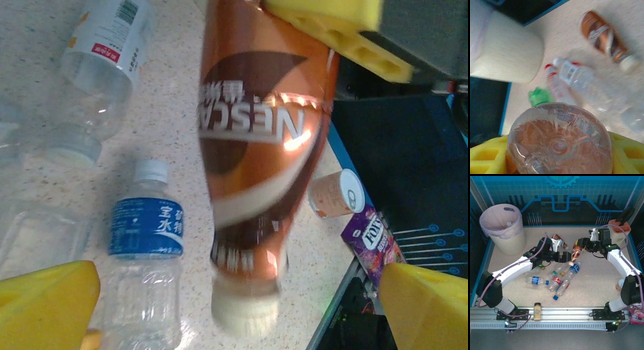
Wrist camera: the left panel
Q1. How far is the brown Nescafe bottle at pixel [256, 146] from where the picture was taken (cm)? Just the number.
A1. 10.4

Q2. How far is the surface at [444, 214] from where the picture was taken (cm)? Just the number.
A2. 57.7

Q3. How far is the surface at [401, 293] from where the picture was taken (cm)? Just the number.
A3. 8.1

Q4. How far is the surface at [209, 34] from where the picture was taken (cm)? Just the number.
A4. 11.0

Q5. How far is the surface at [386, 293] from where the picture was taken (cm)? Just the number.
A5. 8.9

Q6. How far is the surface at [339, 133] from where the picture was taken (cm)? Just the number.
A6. 64.2

